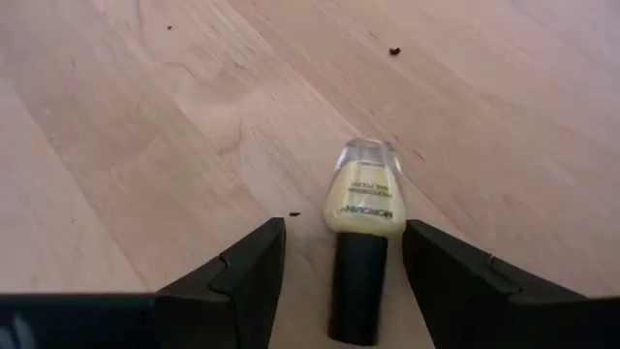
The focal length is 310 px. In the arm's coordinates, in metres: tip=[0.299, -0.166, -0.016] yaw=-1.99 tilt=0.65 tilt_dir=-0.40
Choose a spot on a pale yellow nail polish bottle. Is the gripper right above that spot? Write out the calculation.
Pale yellow nail polish bottle: at (363, 199)
Going straight down, the gripper lands at: (342, 229)
Gap right in the picture ~ 0.005 m
Gap up in the picture ~ 0.007 m
Picture right, in the arm's axes = (cos(yaw), sin(yaw)) = (cos(-1.99), sin(-1.99)) = (-0.407, -0.913)
Picture up, in the arm's axes = (-sin(yaw), cos(yaw)) = (0.913, -0.407)
Move = gap right * picture right + gap up * picture up = 0.005 * (-0.407, -0.913) + 0.007 * (0.913, -0.407) = (0.004, -0.007) m
Goal = tip + move = (0.299, -0.166) + (0.004, -0.007) = (0.303, -0.173) m
Distance to move = sqrt(0.004**2 + (-0.007)**2) = 0.008 m
Lined up (within 0.02 m)? 0.008 < 0.02, so yes
